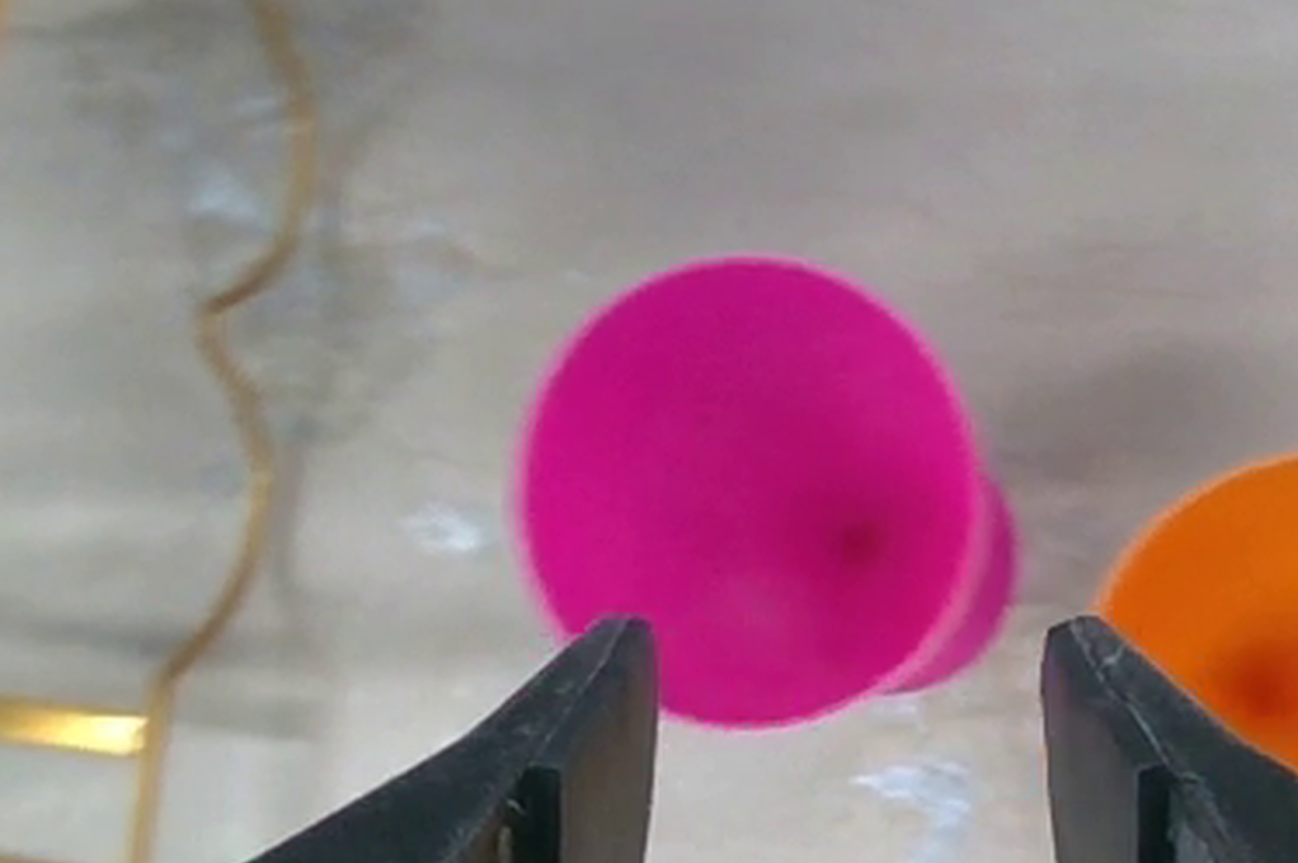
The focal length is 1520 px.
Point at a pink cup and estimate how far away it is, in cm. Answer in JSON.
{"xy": [756, 499], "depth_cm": 27.1}
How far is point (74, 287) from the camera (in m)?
0.48
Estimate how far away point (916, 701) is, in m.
0.42
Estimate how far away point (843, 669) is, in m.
0.26
